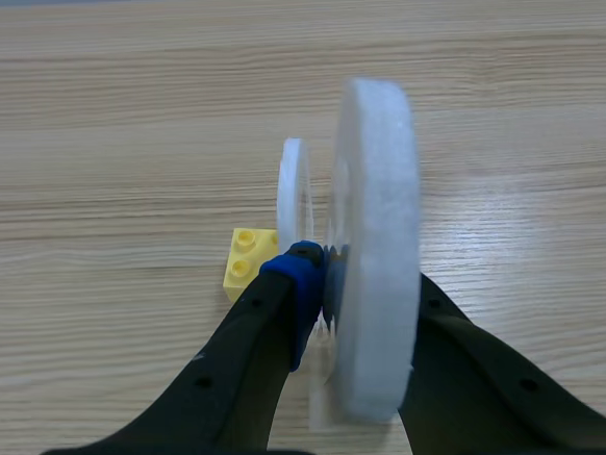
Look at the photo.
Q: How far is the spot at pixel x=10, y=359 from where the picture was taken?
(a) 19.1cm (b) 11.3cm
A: a
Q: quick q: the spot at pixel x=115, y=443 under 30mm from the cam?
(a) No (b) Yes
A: a
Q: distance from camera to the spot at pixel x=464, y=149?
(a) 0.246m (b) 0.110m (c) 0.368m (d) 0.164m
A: a
